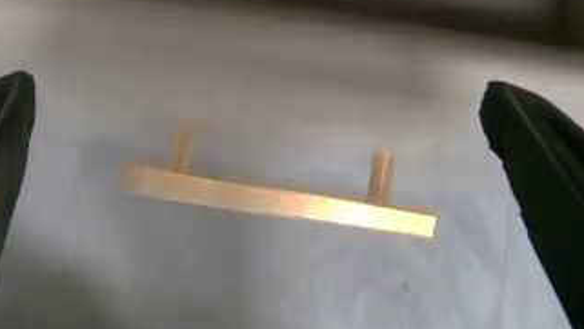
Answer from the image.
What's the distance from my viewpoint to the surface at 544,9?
362 millimeters
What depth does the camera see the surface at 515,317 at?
718 millimeters
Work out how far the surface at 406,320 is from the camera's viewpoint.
709 millimeters
